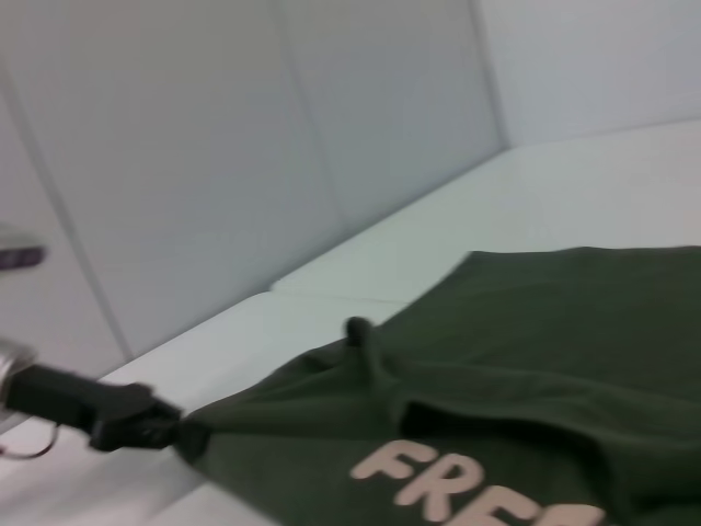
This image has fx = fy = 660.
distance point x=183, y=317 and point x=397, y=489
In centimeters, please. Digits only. 57.6
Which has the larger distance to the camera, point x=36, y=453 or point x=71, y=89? point x=71, y=89
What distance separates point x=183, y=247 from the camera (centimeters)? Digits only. 91.7
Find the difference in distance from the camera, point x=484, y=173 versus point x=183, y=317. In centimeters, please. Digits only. 25.8
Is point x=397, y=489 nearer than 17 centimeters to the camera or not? no
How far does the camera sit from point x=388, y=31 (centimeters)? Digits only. 110.5
